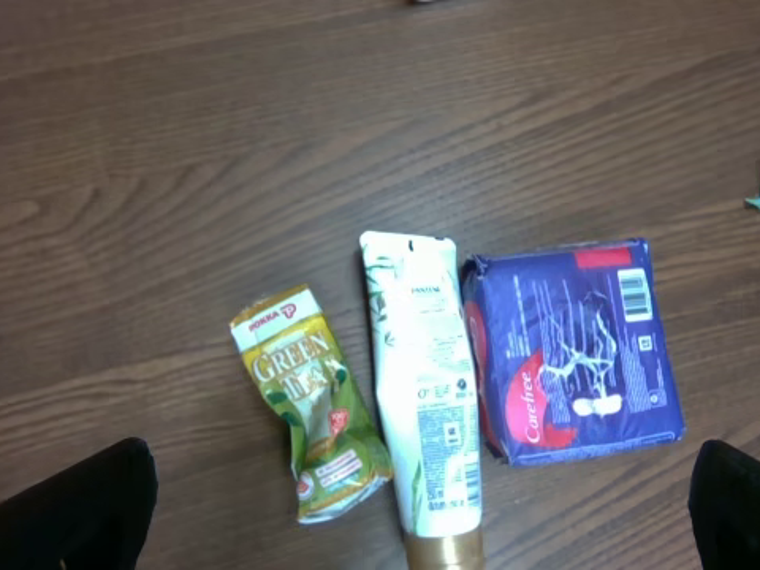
To bring the purple pack over to the barcode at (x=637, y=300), does the robot need to move it down or up in the image?
up

To get to the green packet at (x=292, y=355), must the purple pack move right or left in the picture?
left

Someone wants to drag the green packet to the barcode. Do they drag it right or left in the picture?
right

Would the purple pack be too wide to fit between fingers spread 8 cm apart? Reply YES or NO.
YES

